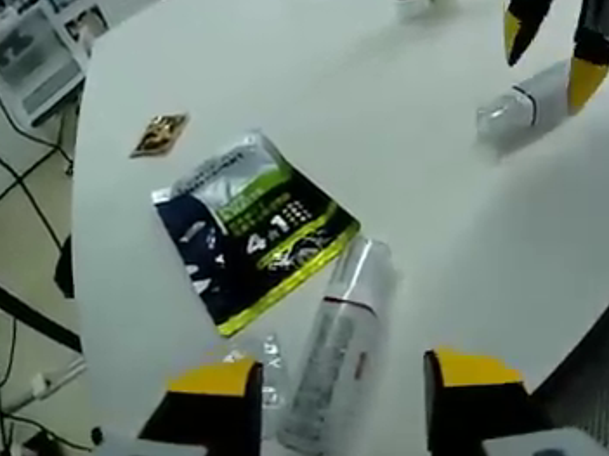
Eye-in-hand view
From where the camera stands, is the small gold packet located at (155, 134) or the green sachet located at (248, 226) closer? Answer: the green sachet
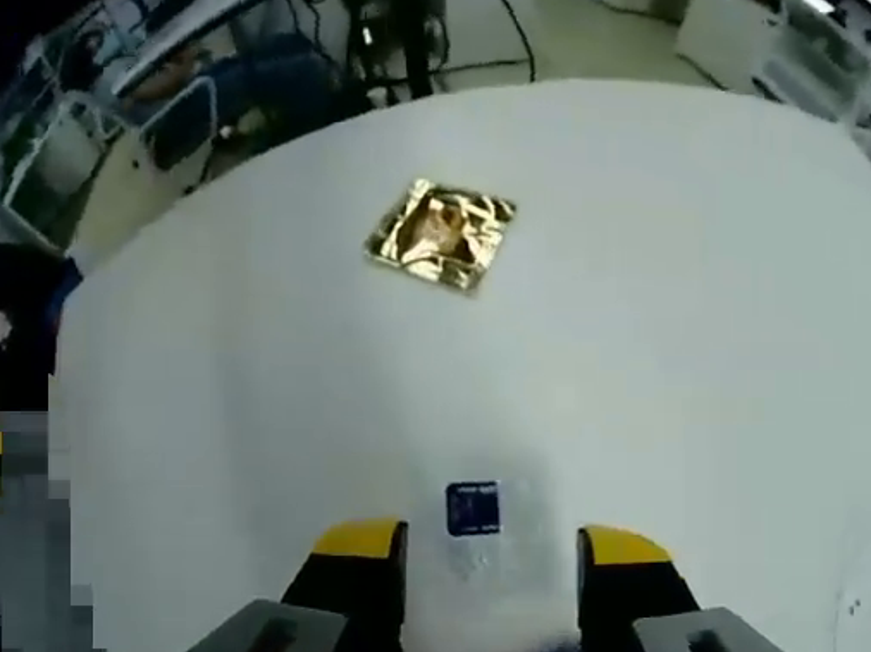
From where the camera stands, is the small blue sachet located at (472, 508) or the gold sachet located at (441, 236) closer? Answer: the small blue sachet
